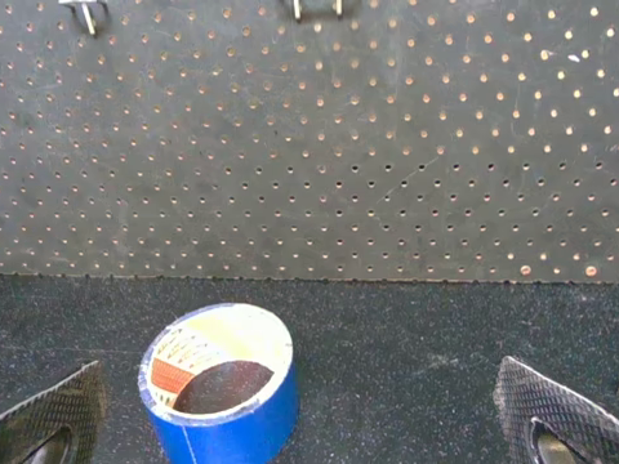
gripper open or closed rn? Open
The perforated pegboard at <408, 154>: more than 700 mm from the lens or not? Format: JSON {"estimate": false}
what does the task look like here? Probably picking up the blue object
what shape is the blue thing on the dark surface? Hollow cylinder
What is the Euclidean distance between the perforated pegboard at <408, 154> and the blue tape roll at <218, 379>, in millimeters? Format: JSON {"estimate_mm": 217}
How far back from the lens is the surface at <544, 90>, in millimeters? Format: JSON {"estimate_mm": 299}
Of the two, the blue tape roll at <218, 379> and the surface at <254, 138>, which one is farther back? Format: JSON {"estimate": "surface at <254, 138>"}
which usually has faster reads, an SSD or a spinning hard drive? An SSD
